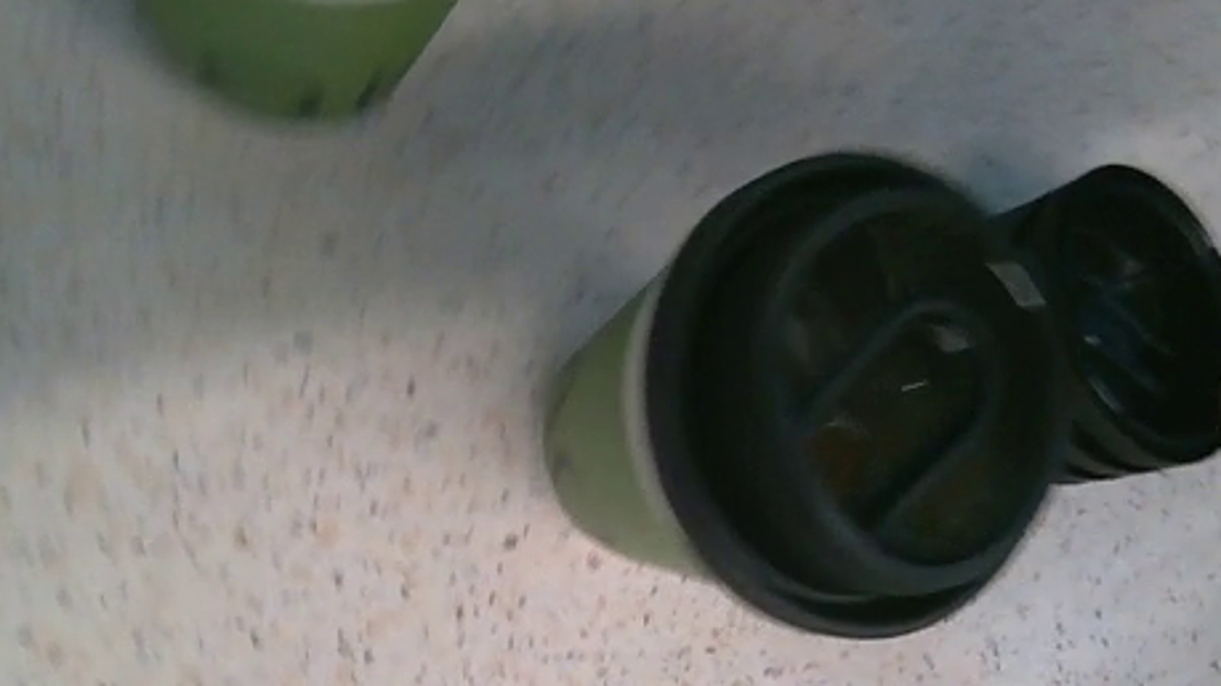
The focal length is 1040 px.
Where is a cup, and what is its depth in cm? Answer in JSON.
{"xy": [815, 426], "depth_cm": 16.7}
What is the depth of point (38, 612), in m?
0.237
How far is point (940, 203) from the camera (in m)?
0.183
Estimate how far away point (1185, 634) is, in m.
0.373
